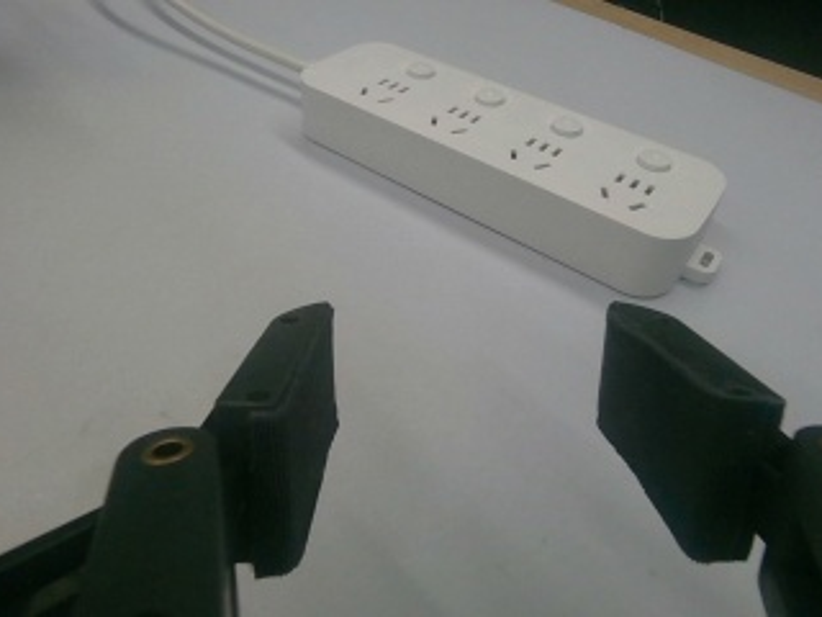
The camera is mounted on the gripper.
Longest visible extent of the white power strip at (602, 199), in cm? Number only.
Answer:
18.8
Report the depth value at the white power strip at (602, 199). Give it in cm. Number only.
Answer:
21.6
